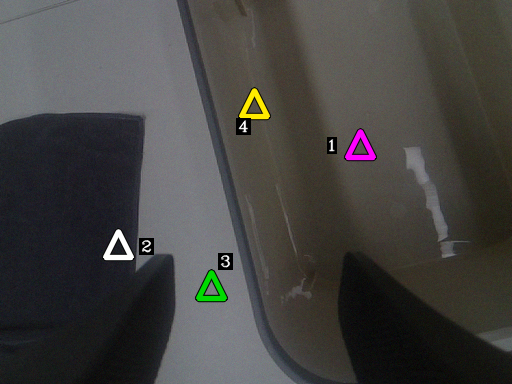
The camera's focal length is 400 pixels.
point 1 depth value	39.5 cm.
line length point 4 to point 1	11.5 cm.
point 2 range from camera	42.4 cm.
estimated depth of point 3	41.3 cm.
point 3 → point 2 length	10.8 cm.
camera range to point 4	41.3 cm.
